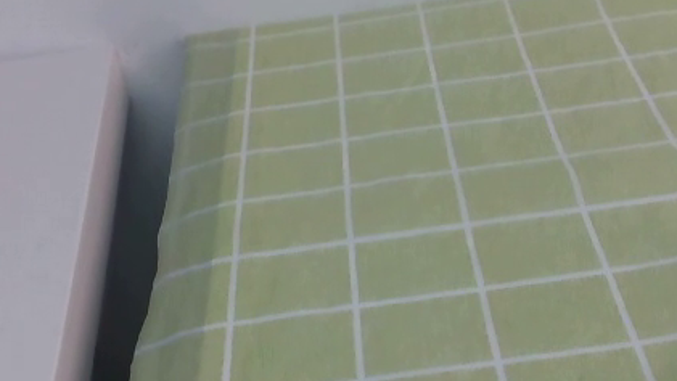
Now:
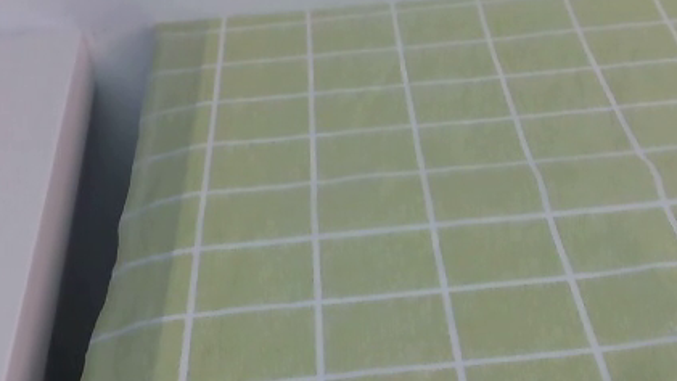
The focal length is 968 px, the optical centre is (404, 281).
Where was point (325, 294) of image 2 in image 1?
[362, 298]
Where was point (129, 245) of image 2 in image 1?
[168, 256]
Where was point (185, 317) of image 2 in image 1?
[226, 325]
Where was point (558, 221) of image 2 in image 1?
[593, 215]
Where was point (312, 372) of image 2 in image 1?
[352, 375]
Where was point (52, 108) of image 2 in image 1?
[88, 124]
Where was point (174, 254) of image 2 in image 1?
[213, 263]
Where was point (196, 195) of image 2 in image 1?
[232, 204]
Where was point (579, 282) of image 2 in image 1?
[616, 275]
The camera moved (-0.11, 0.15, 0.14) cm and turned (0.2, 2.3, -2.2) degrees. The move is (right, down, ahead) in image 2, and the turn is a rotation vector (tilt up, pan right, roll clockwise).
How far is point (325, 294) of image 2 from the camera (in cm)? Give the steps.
Same point in image 1: (362, 298)
Lens distortion: small
Corrected for the turn = (362, 298) rotated by (-0.2, -2.3, 2.2) degrees = (322, 299)
Shift in y = 299 − 294 = 5 px, too small to triangulate
Depth ≈ 38.6 cm
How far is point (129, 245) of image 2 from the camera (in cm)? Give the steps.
Same point in image 1: (168, 256)
Lens distortion: small
Corrected for the turn = (168, 256) rotated by (-0.2, -2.3, 2.2) degrees = (128, 249)
Shift in y = 249 − 245 = 4 px, too small to triangulate
Depth ≈ 42.0 cm
